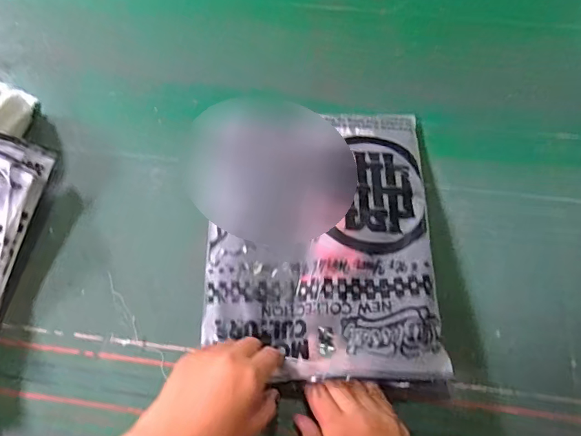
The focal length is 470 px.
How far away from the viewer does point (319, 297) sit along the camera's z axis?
0.47m

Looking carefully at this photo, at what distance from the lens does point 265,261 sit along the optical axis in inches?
19.37

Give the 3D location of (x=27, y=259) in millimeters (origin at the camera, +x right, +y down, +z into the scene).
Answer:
(-290, 46, 495)

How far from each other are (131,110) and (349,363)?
0.41 metres

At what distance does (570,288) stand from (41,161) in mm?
587

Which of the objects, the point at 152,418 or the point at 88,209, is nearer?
the point at 152,418

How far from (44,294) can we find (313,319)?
28.7cm

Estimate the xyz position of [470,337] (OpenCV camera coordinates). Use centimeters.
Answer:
(18.6, 12.5, 50.3)

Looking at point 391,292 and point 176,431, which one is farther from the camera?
point 391,292

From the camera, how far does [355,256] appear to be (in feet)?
1.60

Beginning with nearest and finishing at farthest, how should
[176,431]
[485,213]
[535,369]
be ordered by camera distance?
[176,431]
[535,369]
[485,213]

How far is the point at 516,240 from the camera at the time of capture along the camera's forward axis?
1.768 feet

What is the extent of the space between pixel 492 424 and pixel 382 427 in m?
0.14

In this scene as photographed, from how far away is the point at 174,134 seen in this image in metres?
0.58

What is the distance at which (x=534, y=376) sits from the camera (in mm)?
484

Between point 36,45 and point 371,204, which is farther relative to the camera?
point 36,45

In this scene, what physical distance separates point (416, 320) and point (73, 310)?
0.35 m

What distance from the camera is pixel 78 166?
0.55m

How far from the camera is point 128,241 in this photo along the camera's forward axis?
50.8 centimetres

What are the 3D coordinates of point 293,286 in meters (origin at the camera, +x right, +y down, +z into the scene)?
(0.003, 0.069, 0.478)

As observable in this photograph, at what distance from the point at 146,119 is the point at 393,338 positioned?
0.39m

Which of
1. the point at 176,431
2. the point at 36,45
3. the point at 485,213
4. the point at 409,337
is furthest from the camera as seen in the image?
the point at 36,45

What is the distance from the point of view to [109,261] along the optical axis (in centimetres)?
49.9
